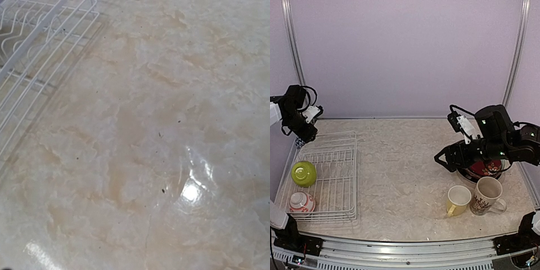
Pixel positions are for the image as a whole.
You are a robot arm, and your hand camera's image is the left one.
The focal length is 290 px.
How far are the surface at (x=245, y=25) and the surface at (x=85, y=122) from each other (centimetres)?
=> About 29.7 centimetres
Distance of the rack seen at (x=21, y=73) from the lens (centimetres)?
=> About 50.4 centimetres
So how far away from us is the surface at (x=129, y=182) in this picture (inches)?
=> About 14.4 inches
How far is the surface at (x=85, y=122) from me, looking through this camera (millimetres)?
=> About 421 millimetres
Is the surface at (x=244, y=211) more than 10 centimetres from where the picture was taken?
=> Yes
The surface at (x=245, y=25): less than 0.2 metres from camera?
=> No
